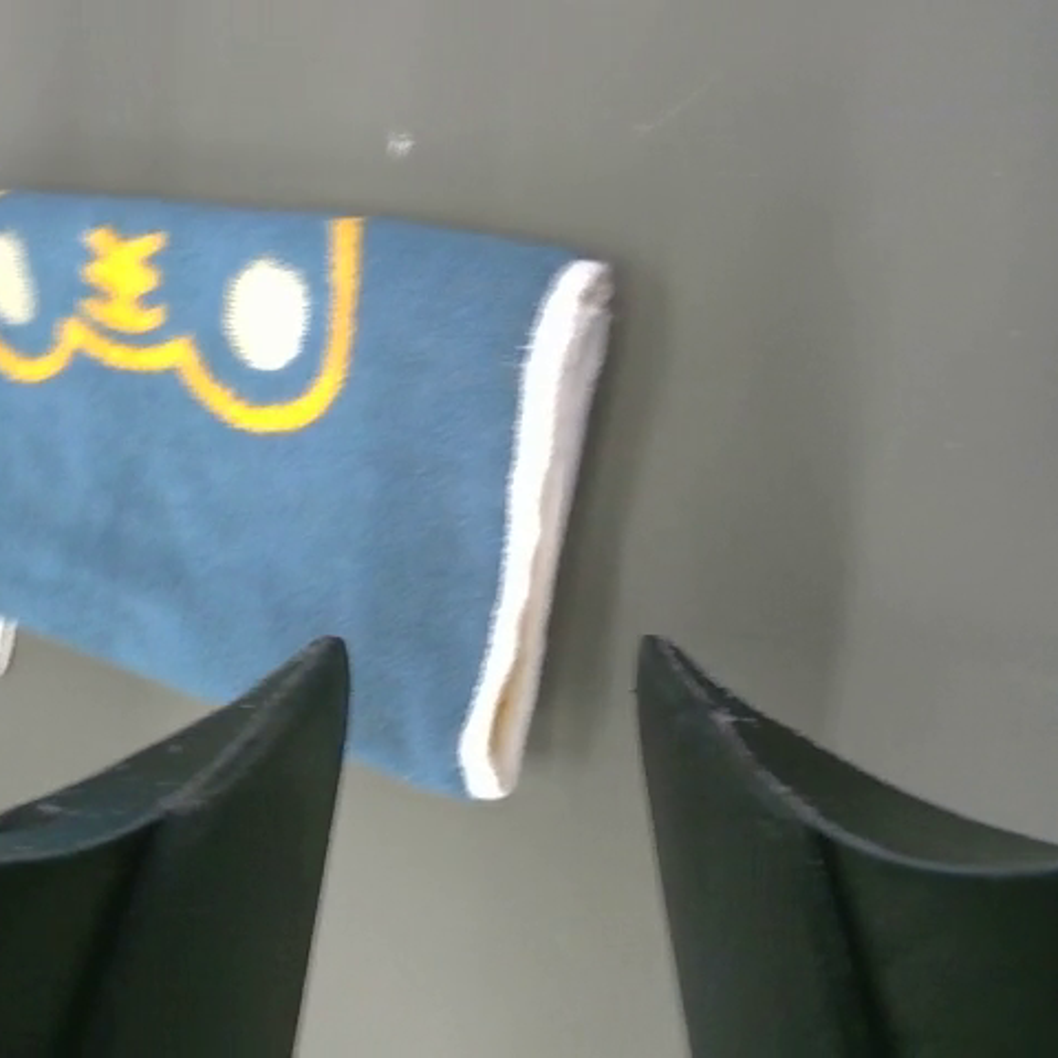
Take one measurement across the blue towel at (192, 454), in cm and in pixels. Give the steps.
Physical size ≈ 12.7 cm
Edge pixels: (149, 678), (241, 209)
Apparent size = √((241 - 149)² + (678 - 209)²) = 478 px
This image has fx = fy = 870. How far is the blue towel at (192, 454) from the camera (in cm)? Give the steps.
Depth = focal length × physical size / apparent size = 870 × 12.7 / 478 = 23.1 cm
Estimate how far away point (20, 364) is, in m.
0.258
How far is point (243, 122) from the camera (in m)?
0.247
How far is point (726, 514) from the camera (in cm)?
19.1
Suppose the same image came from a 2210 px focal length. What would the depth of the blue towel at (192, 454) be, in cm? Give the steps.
Depth = focal length × physical size / apparent size = 2210 × 12.7 / 478 = 58.7 cm
